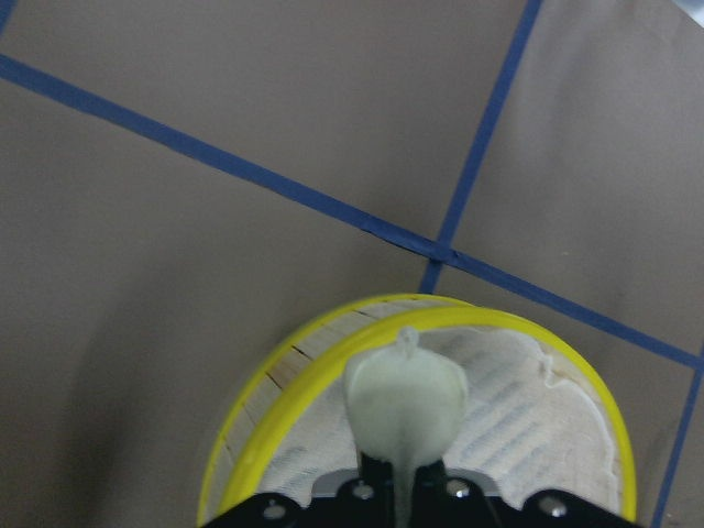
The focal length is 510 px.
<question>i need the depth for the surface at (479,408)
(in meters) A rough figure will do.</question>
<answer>I'd say 0.27m.</answer>
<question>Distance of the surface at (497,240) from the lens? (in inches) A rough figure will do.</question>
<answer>Depth: 12in.</answer>
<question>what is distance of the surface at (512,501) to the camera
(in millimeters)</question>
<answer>It's roughly 278mm from the lens.</answer>
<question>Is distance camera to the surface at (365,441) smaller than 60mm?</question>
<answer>No</answer>
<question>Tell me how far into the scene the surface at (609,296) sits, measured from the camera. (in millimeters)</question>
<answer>That's 347mm.</answer>
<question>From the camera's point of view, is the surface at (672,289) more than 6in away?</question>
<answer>Yes</answer>
